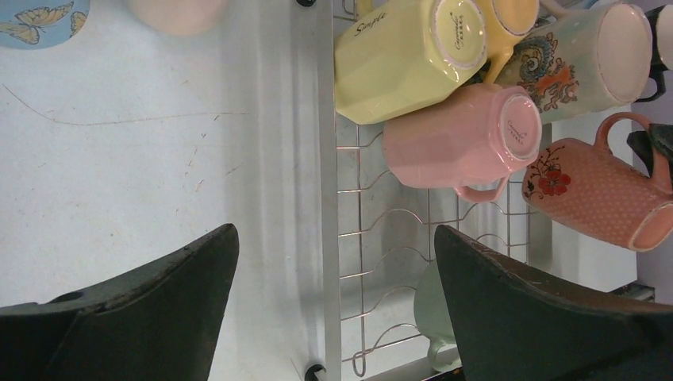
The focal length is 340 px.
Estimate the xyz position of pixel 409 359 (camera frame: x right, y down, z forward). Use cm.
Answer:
(8.3, 19.7, 39.8)

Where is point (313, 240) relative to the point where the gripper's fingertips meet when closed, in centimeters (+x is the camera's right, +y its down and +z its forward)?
(-2.3, 3.1, 19.2)

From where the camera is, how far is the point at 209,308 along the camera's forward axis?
0.117m

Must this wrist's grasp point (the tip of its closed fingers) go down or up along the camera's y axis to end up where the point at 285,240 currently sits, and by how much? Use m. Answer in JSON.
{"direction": "down", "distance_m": 0.028}

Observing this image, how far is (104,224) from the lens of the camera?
0.261m

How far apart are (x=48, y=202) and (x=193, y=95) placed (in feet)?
0.435

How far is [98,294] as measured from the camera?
0.077 metres

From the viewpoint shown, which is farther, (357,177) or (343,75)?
(357,177)

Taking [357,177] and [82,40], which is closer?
[82,40]

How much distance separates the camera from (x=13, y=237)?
237 mm

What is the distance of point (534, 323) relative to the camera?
2.91 inches

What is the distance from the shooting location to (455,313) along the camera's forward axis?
0.123m

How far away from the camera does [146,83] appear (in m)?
0.272

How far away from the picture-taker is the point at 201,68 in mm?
291

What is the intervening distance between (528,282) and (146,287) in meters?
0.094

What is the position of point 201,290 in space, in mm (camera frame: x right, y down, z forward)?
(-45, 32, 111)

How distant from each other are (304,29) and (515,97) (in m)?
0.206

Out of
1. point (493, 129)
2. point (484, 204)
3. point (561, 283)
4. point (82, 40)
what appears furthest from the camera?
point (484, 204)

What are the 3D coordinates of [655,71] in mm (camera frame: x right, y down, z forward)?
(435, -164, 463)

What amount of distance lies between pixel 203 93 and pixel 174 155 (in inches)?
2.34

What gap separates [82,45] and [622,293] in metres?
0.854

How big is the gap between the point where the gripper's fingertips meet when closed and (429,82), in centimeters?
12.6

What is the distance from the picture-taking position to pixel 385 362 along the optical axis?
383 millimetres

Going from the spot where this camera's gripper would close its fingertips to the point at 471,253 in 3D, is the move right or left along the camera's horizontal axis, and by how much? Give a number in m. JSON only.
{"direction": "right", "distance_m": 0.044}

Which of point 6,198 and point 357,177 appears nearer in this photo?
point 6,198

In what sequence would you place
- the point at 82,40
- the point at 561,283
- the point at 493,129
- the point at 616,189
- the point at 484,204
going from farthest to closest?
the point at 484,204 > the point at 616,189 > the point at 82,40 > the point at 493,129 > the point at 561,283

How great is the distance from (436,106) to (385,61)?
6.2cm
